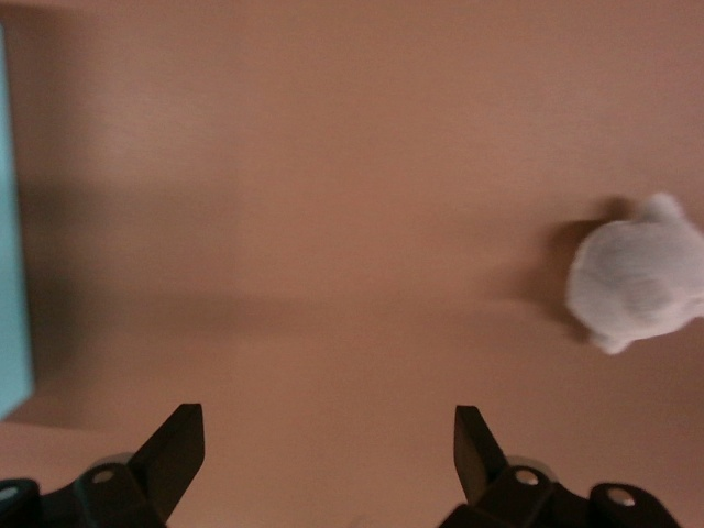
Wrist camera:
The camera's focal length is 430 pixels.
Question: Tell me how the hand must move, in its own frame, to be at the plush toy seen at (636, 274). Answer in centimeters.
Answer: You'd move 18.8 centimeters right, 4.9 centimeters up and 10.9 centimeters forward.

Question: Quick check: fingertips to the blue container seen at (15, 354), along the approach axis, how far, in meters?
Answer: Still 0.167 meters.

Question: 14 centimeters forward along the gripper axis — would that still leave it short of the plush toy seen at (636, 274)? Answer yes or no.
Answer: No.

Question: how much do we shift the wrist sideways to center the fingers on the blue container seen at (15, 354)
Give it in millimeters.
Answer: Looks like 258 millimeters left.

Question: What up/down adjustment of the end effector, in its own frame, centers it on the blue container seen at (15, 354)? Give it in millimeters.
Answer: It's 20 millimeters down in the gripper's frame.

